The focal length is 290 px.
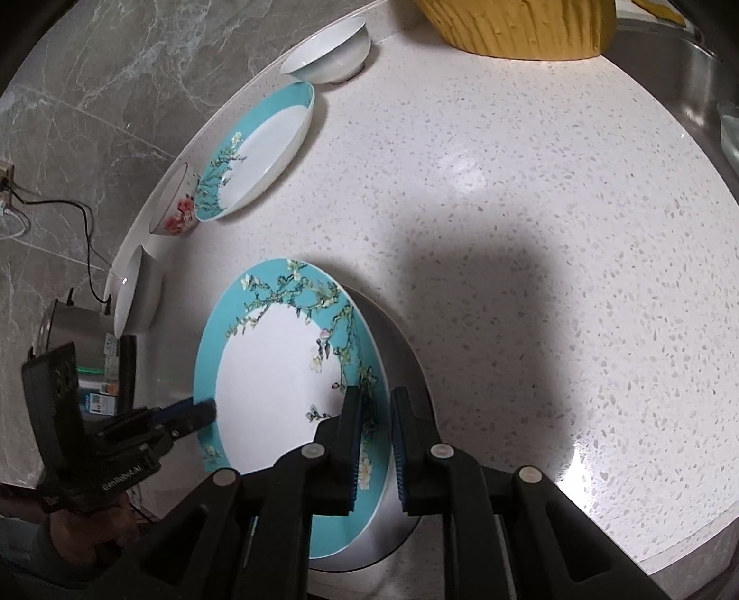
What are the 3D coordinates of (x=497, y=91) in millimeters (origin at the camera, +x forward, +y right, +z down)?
(174, 101, -171)

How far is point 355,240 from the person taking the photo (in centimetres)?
20.0

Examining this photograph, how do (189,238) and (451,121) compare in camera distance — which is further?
(189,238)

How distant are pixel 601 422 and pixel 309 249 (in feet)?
0.727

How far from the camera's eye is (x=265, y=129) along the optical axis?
333mm

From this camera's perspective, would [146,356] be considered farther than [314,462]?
Yes

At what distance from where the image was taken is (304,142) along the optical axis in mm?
276

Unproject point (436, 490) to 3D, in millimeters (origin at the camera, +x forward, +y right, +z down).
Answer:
(62, 17, 49)

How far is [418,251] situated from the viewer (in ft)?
0.567

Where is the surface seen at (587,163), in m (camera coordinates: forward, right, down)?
(0.129, 0.134, -0.088)

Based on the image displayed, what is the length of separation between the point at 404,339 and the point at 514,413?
7.2cm

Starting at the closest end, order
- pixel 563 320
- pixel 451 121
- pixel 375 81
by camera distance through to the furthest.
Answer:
pixel 563 320 < pixel 451 121 < pixel 375 81

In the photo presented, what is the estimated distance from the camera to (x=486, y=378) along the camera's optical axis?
0.440 ft

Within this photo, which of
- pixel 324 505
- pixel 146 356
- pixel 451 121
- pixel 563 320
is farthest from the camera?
pixel 146 356

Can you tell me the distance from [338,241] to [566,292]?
6.00 inches

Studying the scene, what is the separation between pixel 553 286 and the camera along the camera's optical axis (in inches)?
5.03

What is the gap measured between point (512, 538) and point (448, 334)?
111mm

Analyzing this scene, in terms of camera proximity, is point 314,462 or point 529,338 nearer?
point 314,462

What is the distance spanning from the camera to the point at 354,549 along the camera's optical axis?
0.118 meters

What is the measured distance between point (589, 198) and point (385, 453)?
17.4cm

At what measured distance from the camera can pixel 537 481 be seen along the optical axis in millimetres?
56

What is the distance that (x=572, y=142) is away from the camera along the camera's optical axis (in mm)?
136

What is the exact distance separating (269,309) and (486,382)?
0.138m
